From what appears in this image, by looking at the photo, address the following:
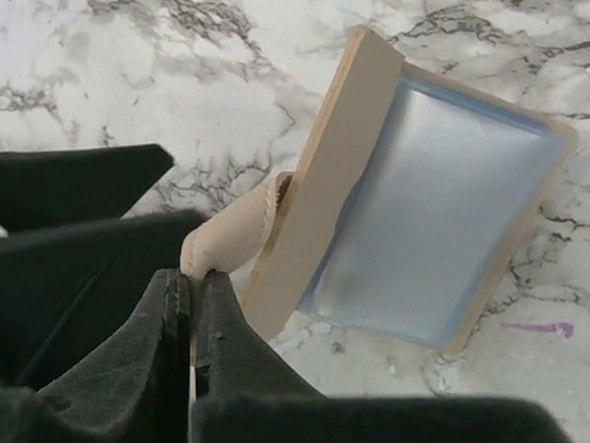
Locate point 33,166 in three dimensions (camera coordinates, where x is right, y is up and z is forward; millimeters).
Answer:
(-117, 25, 264)

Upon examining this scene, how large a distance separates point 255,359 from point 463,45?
0.224 meters

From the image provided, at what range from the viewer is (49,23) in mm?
455

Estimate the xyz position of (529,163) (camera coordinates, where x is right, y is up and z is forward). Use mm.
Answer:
(74, 19, 208)

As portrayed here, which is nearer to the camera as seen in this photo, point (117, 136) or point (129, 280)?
point (129, 280)

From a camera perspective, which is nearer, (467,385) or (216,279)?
(216,279)

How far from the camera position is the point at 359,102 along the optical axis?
0.164 meters

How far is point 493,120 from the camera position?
198 mm

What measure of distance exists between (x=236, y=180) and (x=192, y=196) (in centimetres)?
3.5

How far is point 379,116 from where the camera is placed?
17.2 cm

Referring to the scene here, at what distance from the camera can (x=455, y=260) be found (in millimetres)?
233

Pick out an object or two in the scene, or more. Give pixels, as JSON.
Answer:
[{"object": "pale blue card", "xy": [435, 210]}]

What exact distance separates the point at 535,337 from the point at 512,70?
0.109m

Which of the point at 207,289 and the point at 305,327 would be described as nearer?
the point at 207,289

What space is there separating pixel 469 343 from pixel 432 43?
0.132m

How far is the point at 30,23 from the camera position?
471 mm

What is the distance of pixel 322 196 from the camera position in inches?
6.78

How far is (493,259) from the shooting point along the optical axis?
0.779 feet
